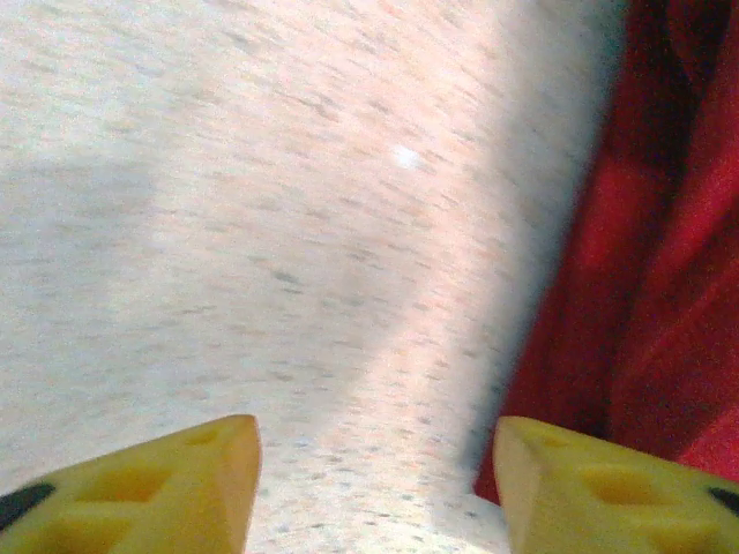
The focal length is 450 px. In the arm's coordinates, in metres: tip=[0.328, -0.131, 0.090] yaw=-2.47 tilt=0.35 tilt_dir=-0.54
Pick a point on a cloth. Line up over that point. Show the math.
Cloth: at (594, 381)
Spot straight below the gripper: (403, 338)
Gap right in the image ≈ 0.064 m
Gap up in the image ≈ -0.008 m
Image right, in the arm's axes = (cos(yaw), sin(yaw)) = (cos(-2.47), sin(-2.47)) = (-0.783, -0.622)
Image up, in the arm's axes = (-sin(yaw), cos(yaw)) = (0.622, -0.783)
Move = gap right × image right + gap up × image up = 0.064 × (-0.783, -0.622) + (-0.008) × (0.622, -0.783) = (-0.055, -0.034) m
Target = tip + move = (0.328, -0.131) + (-0.055, -0.034) = (0.273, -0.165) m
Distance to move = √((-0.055)² + (-0.034)²) = 0.065 m
Already lined up (within 0.02 m)? 0.065 ≥ 0.02, so no
